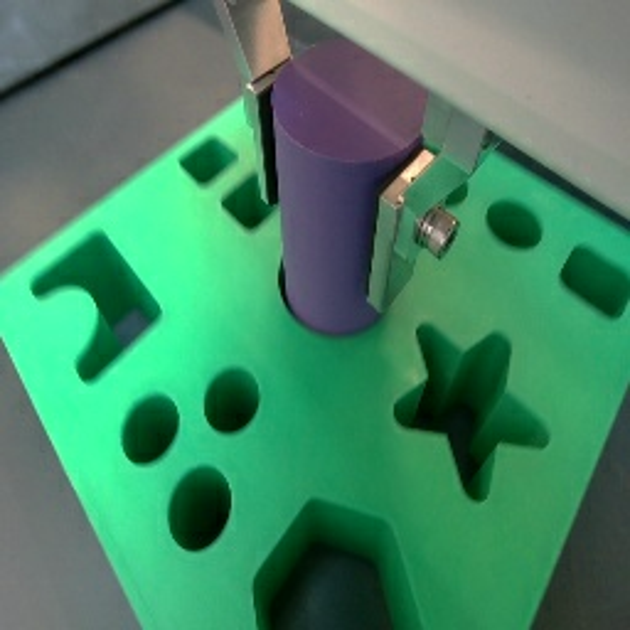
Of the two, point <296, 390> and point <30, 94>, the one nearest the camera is point <296, 390>.
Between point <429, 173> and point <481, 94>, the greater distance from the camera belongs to point <429, 173>.
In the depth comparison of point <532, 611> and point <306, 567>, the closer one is point <532, 611>.
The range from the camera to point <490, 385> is 17 centimetres.
